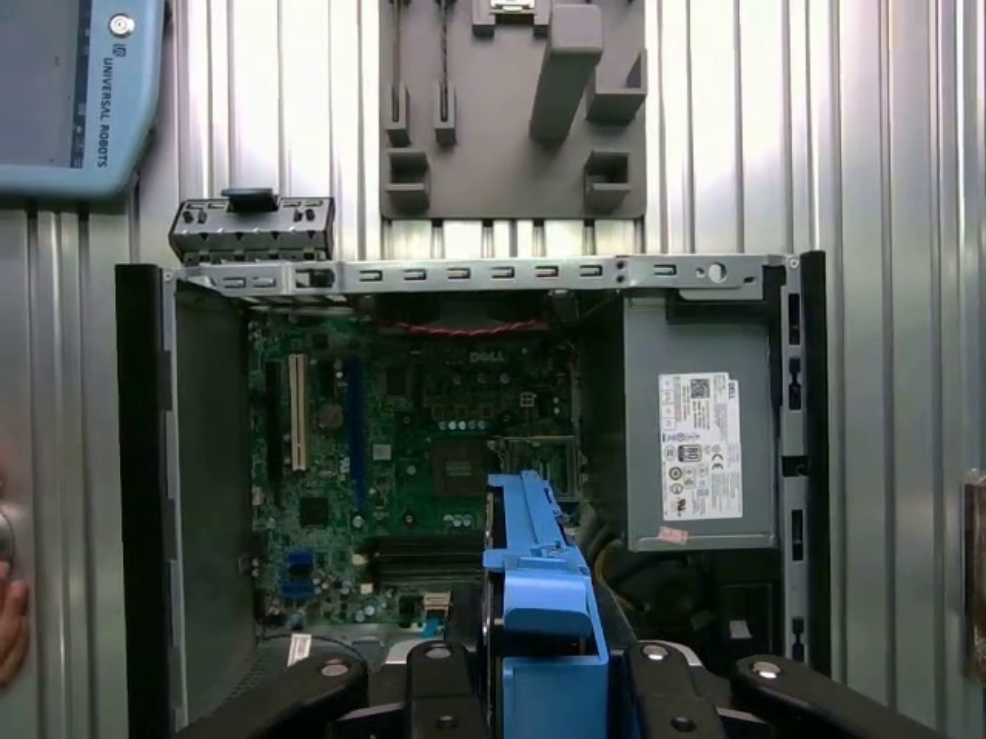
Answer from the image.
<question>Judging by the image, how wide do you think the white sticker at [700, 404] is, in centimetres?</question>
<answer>About 4.2 cm, judging by the image.</answer>
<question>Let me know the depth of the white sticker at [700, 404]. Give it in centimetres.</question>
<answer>About 32.3 cm from the camera.</answer>
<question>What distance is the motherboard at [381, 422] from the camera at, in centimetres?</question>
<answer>The camera is 46.1 cm from the motherboard at [381, 422].</answer>
